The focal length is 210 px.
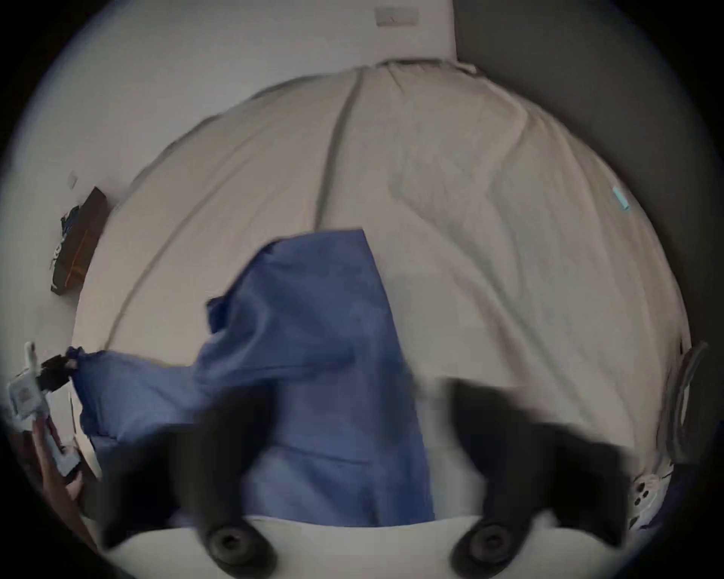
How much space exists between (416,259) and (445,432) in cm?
13.5

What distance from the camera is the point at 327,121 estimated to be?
31.0cm

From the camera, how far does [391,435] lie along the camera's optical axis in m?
0.120

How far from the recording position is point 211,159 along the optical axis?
35.5cm

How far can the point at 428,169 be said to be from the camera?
217 millimetres

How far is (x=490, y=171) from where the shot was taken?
20.5 cm

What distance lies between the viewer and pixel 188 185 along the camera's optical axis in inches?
13.00

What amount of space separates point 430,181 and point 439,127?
0.147 meters

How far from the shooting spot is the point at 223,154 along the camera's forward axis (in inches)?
13.73

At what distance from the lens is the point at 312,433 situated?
0.419 ft

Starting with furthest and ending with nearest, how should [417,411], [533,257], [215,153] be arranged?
[215,153] > [533,257] > [417,411]

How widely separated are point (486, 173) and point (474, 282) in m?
0.154

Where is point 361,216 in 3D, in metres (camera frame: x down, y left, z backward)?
(-0.071, 0.000, -0.200)

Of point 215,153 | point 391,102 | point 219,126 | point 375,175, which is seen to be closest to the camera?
point 375,175

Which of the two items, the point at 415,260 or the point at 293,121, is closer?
the point at 415,260

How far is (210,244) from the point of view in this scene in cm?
22.7

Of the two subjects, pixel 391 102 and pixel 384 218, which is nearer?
pixel 384 218

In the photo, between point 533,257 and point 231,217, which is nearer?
point 533,257

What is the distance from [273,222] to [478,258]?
0.692 ft

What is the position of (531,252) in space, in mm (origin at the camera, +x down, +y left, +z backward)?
(-35, -159, -158)

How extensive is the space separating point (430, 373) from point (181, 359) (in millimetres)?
248

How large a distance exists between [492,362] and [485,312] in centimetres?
3.9

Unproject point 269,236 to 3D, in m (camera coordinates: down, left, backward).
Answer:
(-0.057, 0.098, -0.210)
